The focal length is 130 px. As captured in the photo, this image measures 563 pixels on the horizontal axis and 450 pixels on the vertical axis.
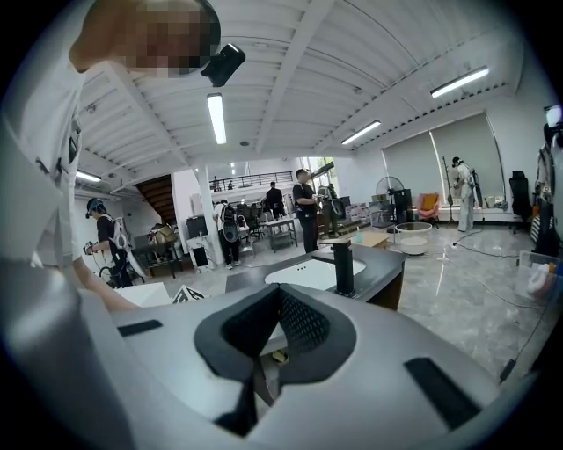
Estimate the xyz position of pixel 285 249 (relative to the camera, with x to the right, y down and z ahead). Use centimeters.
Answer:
(11.7, 76.4, 349.0)

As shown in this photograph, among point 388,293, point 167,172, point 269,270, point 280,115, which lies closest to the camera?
point 388,293

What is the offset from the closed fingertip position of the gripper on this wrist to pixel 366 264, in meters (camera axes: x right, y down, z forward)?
(0.399, 0.152, 0.426)

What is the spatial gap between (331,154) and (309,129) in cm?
170.4

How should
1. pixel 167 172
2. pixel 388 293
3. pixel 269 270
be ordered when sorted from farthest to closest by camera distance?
1. pixel 167 172
2. pixel 269 270
3. pixel 388 293

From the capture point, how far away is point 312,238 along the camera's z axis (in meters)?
2.329

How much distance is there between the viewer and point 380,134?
3.207 m

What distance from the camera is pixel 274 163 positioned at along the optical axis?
5.248 m

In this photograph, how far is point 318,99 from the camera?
1828 mm

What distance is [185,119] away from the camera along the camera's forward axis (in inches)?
63.48

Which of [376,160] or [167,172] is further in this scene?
[376,160]

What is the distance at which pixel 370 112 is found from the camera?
80.04 inches

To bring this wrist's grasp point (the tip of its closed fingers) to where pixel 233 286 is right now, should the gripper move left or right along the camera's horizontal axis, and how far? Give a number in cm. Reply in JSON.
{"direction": "left", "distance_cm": 21.4}

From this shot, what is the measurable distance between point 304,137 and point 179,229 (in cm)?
421.2

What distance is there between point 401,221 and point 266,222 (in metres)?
3.894

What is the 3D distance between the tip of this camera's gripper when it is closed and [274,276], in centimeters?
58.8

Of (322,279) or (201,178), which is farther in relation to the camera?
(201,178)

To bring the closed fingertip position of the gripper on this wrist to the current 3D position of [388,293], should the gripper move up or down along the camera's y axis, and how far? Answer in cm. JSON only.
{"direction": "down", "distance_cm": 25.6}

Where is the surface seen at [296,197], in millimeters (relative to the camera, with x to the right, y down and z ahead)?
(258, -404, 2266)

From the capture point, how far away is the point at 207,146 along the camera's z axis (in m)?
2.677

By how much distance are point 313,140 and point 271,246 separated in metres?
3.274

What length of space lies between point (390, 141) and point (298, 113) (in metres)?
3.205

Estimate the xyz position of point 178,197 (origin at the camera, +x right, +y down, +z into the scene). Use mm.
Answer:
(-2855, -647, 3121)

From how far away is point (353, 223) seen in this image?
164.12 inches

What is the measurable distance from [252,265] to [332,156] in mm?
4283

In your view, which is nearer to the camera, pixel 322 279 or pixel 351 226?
pixel 322 279

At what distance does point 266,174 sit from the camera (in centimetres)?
538.9
